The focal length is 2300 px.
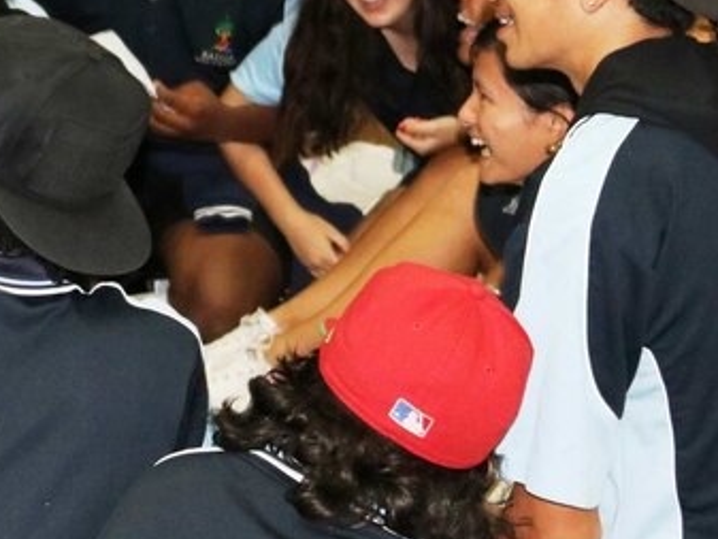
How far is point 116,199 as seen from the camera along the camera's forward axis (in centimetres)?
214

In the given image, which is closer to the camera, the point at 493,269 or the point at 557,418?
the point at 557,418

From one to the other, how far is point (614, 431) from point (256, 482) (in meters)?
0.45

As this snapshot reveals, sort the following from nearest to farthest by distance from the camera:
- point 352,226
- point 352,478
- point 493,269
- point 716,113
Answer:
point 352,478, point 716,113, point 493,269, point 352,226

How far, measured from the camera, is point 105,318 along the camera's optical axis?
2.03 m

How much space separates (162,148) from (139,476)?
2228mm

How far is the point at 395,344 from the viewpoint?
5.92 feet

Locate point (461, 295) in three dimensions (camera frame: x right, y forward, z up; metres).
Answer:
(0.08, 1.87, -0.02)

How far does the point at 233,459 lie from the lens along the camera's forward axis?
5.98 ft

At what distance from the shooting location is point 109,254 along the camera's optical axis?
6.73 feet

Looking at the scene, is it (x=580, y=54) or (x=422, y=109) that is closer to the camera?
(x=580, y=54)

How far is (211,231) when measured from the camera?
4.02 m

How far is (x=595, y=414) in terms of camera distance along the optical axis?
2.10m

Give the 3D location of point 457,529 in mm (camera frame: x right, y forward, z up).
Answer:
(77, 1827, -205)

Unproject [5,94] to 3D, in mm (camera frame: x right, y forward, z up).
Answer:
(-314, 2030, 155)

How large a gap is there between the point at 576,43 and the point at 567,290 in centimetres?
27

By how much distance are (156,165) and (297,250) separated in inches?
13.4

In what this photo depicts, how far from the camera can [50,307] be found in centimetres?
201

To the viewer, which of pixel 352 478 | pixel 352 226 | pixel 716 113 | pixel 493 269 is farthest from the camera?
pixel 352 226

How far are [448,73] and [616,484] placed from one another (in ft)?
5.77

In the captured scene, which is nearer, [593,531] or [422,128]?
[593,531]

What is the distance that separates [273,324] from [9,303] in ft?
5.30

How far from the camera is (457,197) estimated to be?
3.54m
